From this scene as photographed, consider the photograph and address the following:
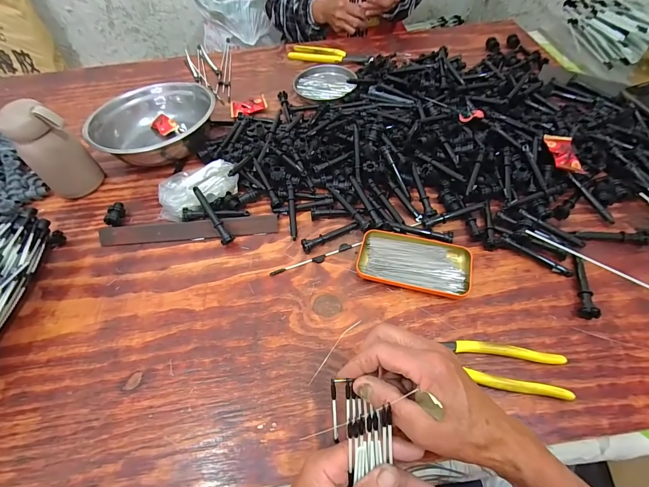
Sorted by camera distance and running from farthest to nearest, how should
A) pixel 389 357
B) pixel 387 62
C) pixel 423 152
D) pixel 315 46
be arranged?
pixel 315 46
pixel 387 62
pixel 423 152
pixel 389 357

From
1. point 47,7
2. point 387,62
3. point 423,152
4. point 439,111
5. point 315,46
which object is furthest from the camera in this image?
point 47,7

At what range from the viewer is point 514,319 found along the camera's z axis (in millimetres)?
398

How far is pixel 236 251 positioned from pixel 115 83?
0.667m

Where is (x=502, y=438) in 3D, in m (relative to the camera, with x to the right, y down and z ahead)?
(0.131, 0.144, 0.242)

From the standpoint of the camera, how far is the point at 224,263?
1.540 feet

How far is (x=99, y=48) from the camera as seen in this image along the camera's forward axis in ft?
5.321

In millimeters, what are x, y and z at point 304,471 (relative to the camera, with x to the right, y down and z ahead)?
(-16, 187, 267)

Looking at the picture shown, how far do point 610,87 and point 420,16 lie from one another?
1293 mm

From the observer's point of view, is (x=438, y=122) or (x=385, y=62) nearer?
(x=438, y=122)

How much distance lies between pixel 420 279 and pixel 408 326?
0.210 feet

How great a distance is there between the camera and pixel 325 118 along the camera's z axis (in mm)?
619

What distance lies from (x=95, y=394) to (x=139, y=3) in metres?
1.815

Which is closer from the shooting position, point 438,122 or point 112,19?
point 438,122

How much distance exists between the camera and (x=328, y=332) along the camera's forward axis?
0.402 m

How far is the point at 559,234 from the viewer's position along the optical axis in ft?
1.507

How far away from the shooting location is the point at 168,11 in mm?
1552

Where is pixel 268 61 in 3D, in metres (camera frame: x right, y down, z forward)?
(-0.143, -0.464, 0.835)

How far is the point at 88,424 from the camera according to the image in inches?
14.14

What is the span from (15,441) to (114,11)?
1.863m

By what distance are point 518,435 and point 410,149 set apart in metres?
0.419

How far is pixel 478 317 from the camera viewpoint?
40.4 centimetres

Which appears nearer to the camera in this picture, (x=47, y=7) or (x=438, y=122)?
(x=438, y=122)
